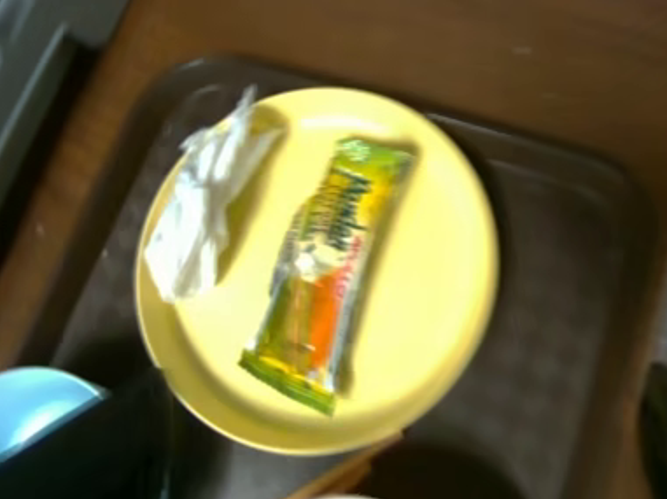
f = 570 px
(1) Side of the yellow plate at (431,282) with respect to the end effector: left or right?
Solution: right
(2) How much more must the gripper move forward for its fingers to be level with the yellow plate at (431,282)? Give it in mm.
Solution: 176 mm
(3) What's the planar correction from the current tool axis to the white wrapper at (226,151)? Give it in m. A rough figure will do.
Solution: 0.09 m left and 0.02 m down
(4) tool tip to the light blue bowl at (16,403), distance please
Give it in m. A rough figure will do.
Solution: 0.27 m
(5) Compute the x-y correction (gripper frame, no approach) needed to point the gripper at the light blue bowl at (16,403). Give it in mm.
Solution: 187 mm left and 132 mm down
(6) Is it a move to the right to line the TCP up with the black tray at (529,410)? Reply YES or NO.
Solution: YES
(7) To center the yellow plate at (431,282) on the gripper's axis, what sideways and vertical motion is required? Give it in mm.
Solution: 18 mm right and 84 mm down
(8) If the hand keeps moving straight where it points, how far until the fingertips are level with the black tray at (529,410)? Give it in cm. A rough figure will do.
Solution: 14 cm
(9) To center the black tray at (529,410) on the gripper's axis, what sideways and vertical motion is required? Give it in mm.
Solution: 64 mm right and 130 mm down
